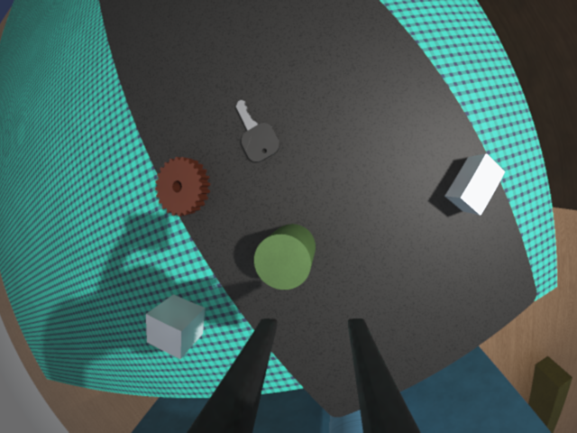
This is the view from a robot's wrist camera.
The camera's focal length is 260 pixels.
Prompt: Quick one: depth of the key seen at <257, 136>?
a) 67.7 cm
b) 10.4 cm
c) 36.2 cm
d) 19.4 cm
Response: d)

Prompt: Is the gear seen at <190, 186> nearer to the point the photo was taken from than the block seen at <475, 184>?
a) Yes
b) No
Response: b)

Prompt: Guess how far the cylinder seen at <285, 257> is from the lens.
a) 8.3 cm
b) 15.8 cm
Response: b)

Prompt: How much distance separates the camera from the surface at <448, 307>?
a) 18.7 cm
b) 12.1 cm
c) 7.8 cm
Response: a)

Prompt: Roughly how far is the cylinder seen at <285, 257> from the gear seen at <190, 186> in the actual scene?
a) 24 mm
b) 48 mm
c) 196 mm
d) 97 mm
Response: d)

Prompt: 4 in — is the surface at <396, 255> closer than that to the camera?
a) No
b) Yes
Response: a)

